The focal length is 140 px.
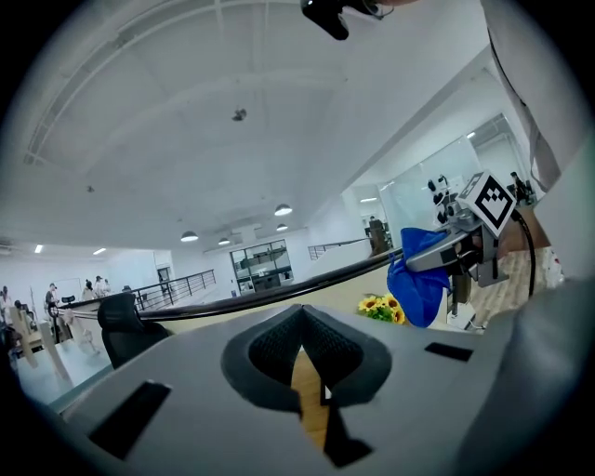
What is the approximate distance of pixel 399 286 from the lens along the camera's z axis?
0.578 feet

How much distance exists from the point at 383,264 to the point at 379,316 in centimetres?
27.2

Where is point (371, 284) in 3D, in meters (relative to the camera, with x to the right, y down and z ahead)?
(0.344, 0.236, 0.615)

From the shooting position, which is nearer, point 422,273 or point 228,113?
point 422,273

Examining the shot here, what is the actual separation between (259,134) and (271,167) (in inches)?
43.82

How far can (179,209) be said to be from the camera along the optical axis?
3.622 m

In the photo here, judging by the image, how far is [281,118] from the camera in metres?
2.187

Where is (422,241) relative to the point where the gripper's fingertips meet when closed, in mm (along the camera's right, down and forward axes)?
(199, -43, 83)

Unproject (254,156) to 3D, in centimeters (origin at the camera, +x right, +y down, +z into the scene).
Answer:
(-108.8, -186.5, 297.0)

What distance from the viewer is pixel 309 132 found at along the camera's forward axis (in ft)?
8.786

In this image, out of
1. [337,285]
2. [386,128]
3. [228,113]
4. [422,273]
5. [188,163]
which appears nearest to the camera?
[422,273]

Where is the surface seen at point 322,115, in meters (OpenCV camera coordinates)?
(0.440, -2.417, 2.299)

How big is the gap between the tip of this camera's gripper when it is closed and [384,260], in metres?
0.711

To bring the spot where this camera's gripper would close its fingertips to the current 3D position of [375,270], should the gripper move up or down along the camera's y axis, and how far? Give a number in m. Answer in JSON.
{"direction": "down", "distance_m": 0.118}

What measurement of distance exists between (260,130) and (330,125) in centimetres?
141.8

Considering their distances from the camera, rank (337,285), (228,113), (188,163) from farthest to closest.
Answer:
(188,163)
(228,113)
(337,285)

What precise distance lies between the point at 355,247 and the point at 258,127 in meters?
2.938

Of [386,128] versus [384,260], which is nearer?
[384,260]

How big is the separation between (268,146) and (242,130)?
0.708 metres

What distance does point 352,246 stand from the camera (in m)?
2.419

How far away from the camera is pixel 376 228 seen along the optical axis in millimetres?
2370

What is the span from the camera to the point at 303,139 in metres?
2.865

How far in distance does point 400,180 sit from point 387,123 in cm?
271.0

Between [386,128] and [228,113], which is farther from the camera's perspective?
[228,113]

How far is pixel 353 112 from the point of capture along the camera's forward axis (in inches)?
68.80

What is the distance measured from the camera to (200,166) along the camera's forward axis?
2.643 metres

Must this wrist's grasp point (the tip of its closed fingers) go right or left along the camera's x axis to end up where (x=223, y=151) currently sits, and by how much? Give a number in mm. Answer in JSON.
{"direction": "left", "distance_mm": 1646}
